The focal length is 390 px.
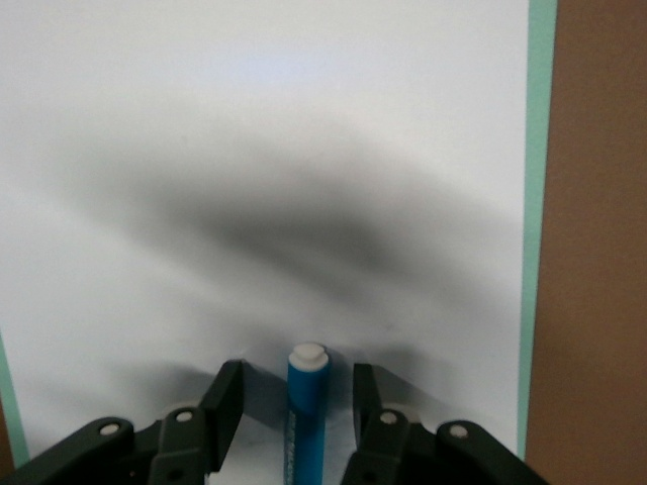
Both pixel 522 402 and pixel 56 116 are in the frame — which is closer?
pixel 56 116

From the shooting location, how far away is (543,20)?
0.443ft

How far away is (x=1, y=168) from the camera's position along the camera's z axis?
5.73 inches

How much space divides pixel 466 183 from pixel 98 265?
145 mm

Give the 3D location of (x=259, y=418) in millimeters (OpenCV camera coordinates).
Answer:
(-28, 74, 164)

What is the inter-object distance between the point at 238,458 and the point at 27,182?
14.0 centimetres

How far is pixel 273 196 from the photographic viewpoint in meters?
0.147

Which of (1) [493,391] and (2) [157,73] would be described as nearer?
(2) [157,73]

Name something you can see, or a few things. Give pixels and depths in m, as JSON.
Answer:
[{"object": "blue marker", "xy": [305, 414], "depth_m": 0.151}]

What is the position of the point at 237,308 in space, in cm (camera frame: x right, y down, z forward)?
(-3.5, 2.5, 15.5)

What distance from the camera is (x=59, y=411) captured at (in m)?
0.164

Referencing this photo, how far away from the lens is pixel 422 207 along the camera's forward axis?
14.7 cm

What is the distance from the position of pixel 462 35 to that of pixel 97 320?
17.5 centimetres

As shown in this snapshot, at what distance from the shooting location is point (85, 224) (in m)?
0.149

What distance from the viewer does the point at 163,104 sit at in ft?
0.462

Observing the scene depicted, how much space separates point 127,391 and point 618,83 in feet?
0.735

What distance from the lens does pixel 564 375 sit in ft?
0.527
